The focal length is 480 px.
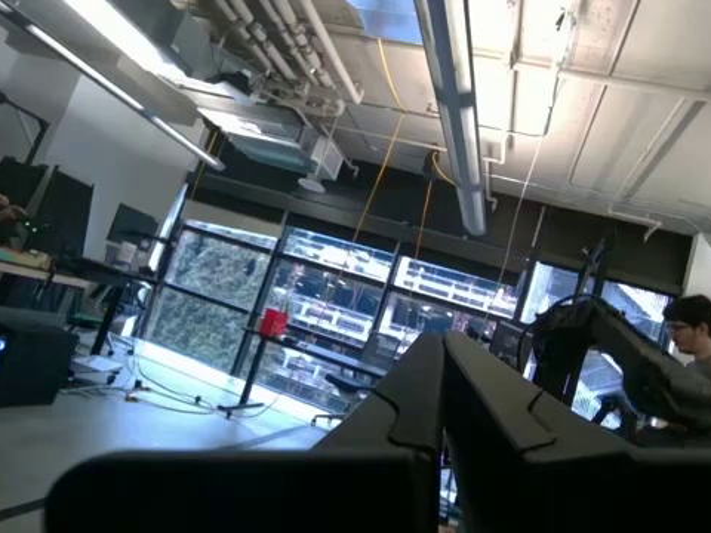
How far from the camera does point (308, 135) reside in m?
4.833

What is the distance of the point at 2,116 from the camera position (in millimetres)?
3965

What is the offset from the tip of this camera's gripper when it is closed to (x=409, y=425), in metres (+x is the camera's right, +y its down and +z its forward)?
(-0.014, 0.001, -0.045)

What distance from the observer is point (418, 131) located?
4.325 meters

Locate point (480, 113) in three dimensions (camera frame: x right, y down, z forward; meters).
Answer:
(0.994, -1.213, 3.728)

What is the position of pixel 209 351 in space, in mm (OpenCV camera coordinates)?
(-1530, 905, 5248)

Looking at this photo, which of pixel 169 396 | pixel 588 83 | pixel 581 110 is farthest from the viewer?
pixel 169 396

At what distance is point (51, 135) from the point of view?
421.2cm

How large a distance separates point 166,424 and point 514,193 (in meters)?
3.717

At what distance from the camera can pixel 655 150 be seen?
3.394 m

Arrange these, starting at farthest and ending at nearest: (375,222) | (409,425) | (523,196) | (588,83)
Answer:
(375,222), (523,196), (588,83), (409,425)

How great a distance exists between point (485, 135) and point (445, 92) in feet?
3.567

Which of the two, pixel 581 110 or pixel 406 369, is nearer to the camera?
pixel 406 369

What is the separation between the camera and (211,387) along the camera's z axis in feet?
16.447

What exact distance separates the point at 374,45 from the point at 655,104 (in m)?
2.006

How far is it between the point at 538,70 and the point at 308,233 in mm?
2967

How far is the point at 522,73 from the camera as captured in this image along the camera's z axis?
10.458 feet

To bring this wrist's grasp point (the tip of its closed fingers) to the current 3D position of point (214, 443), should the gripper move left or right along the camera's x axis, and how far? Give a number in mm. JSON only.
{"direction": "left", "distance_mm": 1034}

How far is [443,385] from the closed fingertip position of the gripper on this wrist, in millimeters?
28

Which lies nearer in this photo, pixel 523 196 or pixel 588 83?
pixel 588 83

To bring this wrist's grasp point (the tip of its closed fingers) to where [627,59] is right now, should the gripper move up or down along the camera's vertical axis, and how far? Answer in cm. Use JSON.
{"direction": "up", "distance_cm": 128.8}

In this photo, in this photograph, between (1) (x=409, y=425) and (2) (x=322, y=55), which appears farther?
(2) (x=322, y=55)

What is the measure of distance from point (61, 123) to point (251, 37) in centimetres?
186.4

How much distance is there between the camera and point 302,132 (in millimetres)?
4760

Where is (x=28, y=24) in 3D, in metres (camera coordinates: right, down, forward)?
(-2.356, -1.758, 3.727)

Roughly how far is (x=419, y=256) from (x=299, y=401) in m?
1.904

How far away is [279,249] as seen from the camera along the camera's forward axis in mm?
5348
